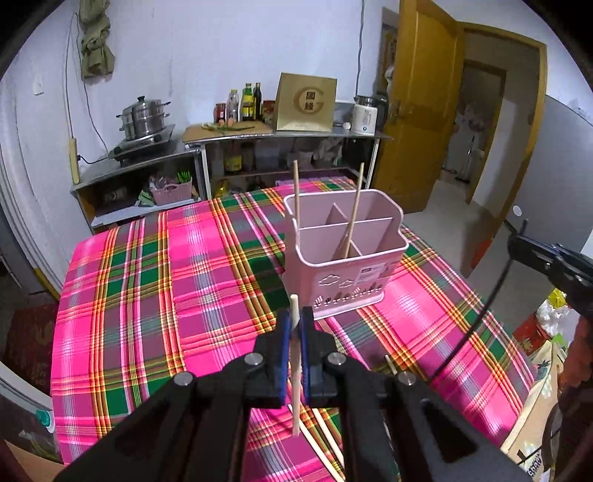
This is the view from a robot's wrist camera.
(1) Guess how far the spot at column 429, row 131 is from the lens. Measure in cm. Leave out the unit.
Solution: 137
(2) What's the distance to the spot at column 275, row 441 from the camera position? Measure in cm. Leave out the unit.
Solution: 19
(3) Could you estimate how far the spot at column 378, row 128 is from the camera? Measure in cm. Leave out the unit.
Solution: 118
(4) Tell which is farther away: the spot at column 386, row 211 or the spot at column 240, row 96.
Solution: spot at column 240, row 96
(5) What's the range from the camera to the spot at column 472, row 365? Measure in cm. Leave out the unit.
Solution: 24
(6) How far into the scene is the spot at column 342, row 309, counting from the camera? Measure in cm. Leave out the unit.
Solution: 32
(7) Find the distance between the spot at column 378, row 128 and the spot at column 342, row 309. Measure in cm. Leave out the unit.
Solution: 129
